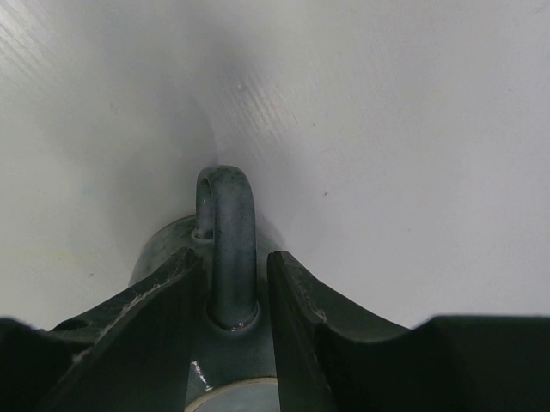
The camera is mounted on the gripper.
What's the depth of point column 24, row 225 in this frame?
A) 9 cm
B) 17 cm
B)
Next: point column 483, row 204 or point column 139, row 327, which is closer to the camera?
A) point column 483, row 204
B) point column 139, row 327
B)
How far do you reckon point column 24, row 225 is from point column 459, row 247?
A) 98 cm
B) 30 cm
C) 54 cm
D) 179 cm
B)
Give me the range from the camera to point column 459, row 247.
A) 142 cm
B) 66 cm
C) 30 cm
C)
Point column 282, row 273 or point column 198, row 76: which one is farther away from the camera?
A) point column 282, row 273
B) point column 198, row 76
B)
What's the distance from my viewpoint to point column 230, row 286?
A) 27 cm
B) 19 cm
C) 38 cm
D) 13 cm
D)
